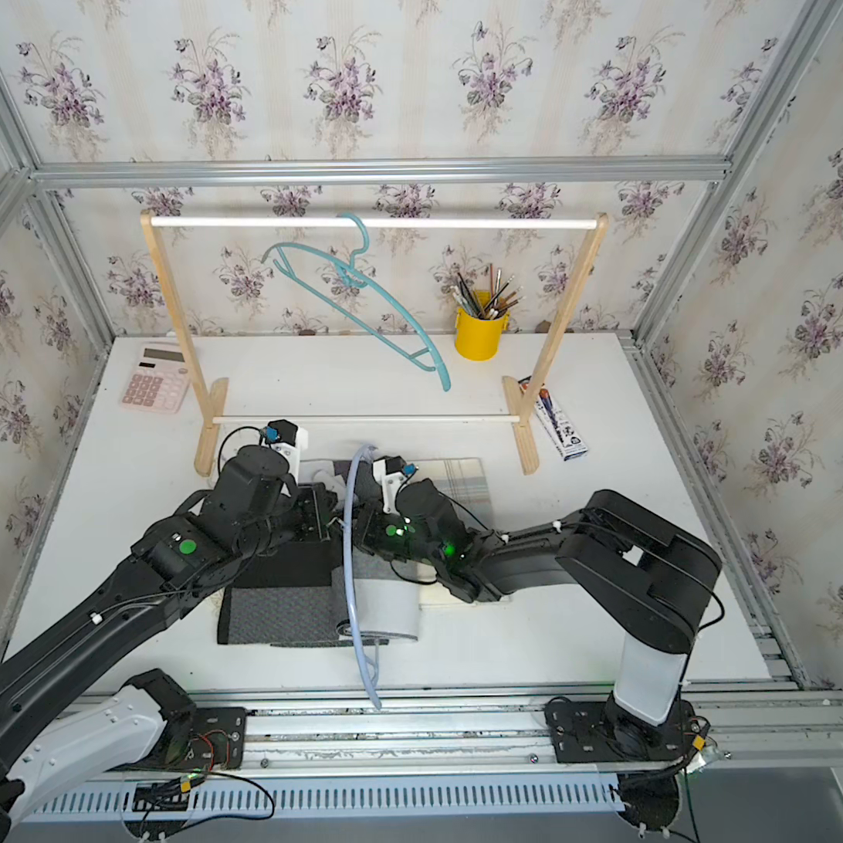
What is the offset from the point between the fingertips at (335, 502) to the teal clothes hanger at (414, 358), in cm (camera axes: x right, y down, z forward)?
11.3, -19.7, 5.5
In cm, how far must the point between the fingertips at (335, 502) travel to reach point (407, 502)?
10.4
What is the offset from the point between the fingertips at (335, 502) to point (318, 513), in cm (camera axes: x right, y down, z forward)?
-1.6, -0.9, -10.8
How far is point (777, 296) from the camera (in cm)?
89.8
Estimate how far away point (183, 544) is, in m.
0.537
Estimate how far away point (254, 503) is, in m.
0.573
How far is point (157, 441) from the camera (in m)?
1.072
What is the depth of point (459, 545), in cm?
73.3
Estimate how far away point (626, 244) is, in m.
1.112
